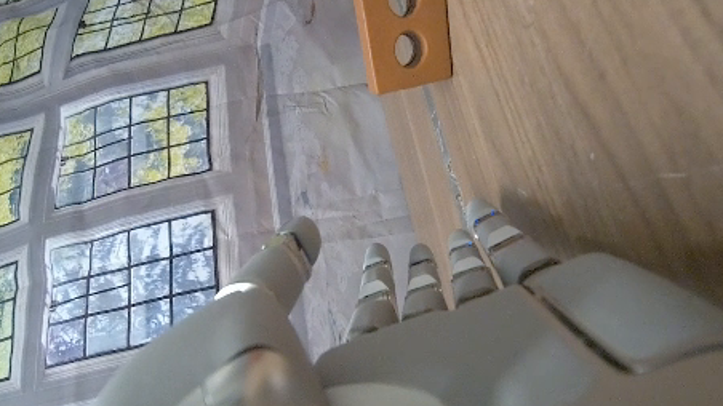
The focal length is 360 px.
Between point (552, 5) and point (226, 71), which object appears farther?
point (226, 71)

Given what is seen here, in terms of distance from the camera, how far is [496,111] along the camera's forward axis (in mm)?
186

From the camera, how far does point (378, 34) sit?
230 millimetres

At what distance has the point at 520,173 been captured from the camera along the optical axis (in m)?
0.173

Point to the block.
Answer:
(397, 0)

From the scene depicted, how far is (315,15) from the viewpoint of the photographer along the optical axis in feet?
2.202

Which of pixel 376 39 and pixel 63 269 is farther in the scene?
pixel 63 269

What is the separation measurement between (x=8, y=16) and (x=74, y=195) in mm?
497

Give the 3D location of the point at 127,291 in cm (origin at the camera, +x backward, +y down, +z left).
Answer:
(-52.4, 12.2, 34.7)

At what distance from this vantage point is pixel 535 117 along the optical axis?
0.494 feet

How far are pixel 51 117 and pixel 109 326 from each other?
0.389 meters

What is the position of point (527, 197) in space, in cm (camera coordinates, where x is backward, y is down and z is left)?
(-17.1, -0.2, -8.0)

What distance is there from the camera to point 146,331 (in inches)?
19.75

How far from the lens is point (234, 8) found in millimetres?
690

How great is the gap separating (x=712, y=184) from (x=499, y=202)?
121mm

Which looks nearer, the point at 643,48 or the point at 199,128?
the point at 643,48

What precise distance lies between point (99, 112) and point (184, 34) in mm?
198

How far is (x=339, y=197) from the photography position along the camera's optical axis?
55.7cm
